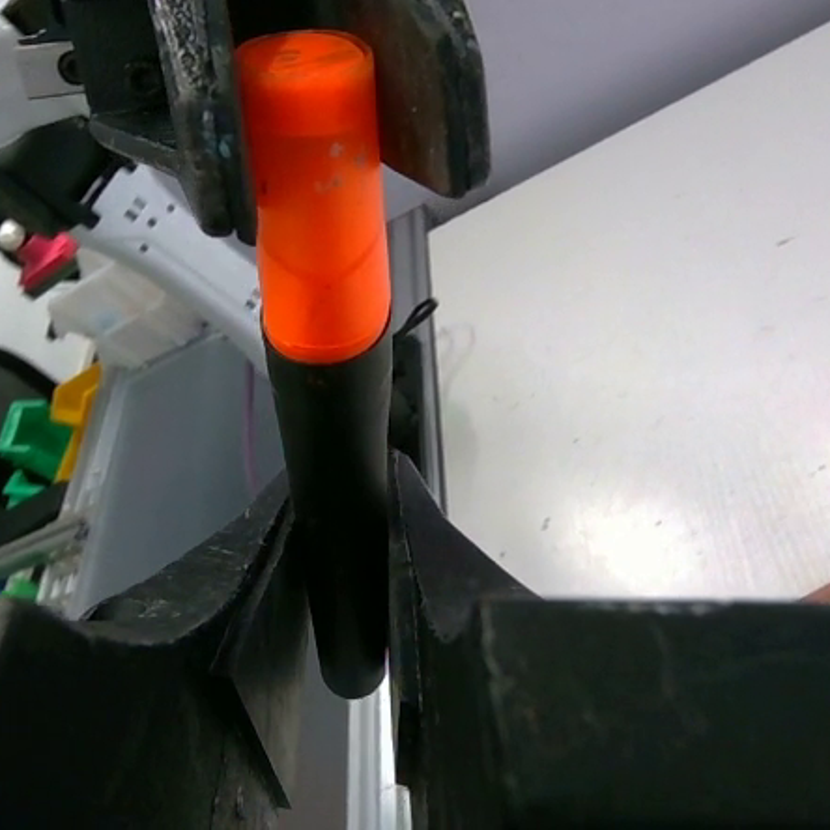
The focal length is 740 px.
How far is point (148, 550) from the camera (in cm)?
83.0
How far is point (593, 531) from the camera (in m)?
0.53
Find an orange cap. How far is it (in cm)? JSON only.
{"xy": [309, 90], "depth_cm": 6.8}
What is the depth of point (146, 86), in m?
0.12
